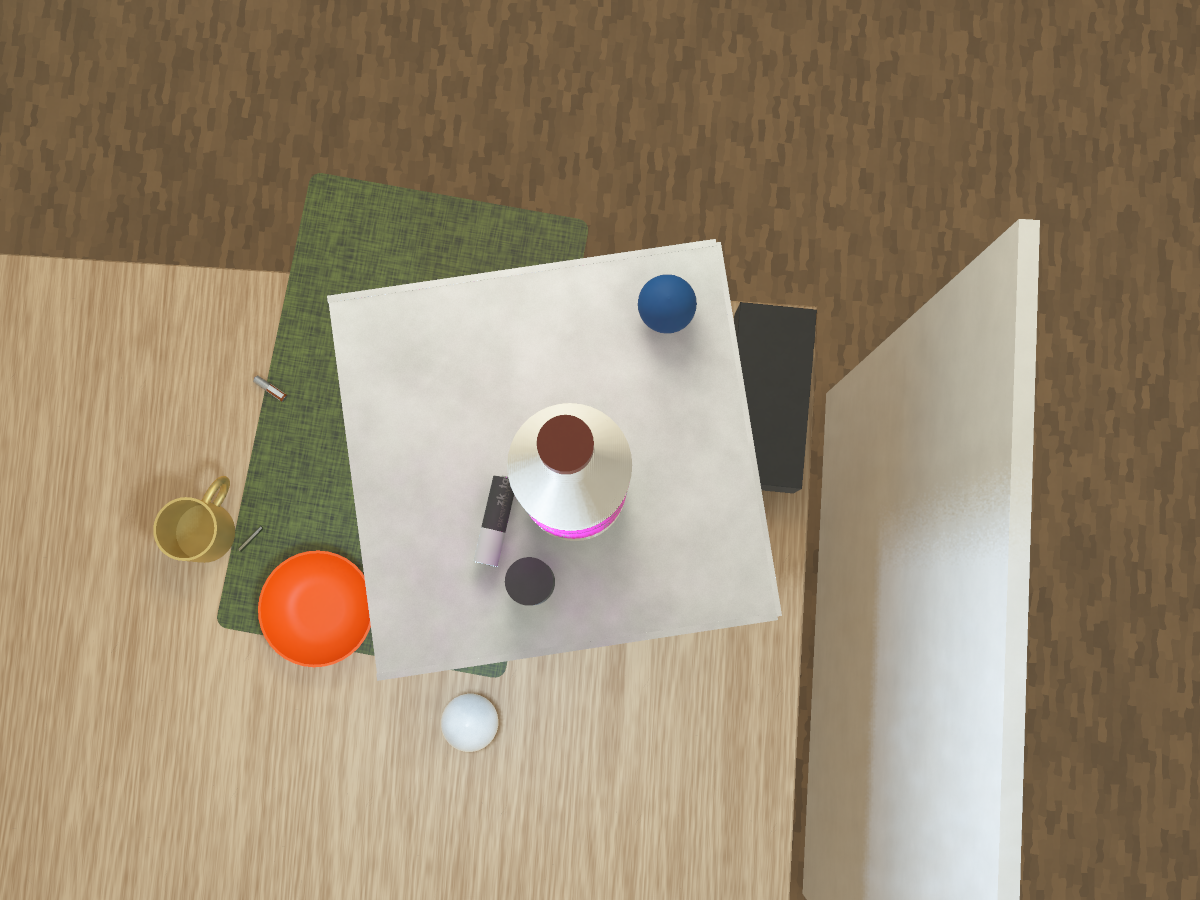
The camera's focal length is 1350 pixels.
Question: For the mug seen at (196, 526) and the bottle seen at (570, 470), whose distance to the camera is larger?
Answer: The mug.

Question: Find out if the battery seen at (270, 388) is farther than 3 m from the camera
Answer: Nope.

Question: What is the Euclidean distance between the battery seen at (270, 388) and the bowl seen at (314, 609)?
Answer: 0.27 m.

